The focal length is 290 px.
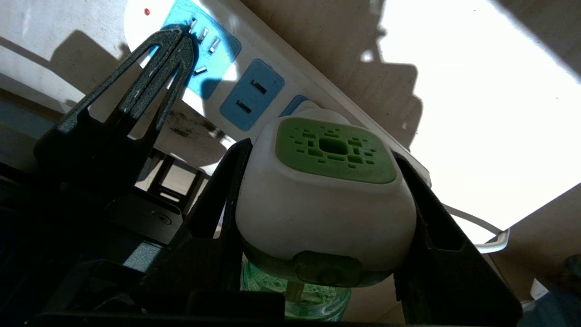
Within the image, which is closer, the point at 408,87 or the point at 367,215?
the point at 367,215

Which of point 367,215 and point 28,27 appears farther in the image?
point 28,27

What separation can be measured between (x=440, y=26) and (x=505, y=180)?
12.4 centimetres

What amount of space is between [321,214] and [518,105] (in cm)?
17.7

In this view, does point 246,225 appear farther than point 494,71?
No

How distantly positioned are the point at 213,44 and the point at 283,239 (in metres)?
0.099

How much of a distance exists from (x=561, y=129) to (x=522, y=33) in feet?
0.241

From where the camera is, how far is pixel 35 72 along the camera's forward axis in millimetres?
195

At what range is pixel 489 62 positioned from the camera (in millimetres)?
167

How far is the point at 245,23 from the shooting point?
0.419ft

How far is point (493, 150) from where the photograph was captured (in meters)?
0.197

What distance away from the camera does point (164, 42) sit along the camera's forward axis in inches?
4.90

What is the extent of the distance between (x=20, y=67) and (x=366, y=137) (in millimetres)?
235

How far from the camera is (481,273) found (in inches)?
2.69

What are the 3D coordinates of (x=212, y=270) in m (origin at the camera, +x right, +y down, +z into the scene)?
(-0.018, 0.025, 0.067)

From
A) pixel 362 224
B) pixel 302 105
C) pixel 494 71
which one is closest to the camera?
pixel 362 224

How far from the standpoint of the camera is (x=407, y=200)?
80mm

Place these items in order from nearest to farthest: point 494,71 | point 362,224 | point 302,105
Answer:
1. point 362,224
2. point 302,105
3. point 494,71

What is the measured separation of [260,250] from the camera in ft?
0.253

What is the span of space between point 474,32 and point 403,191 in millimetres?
130

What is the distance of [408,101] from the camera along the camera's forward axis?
0.182 metres

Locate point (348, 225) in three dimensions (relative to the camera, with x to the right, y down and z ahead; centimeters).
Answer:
(1.4, 1.6, 7.4)

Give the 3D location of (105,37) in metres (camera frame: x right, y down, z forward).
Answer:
(-0.113, -0.076, 0.175)
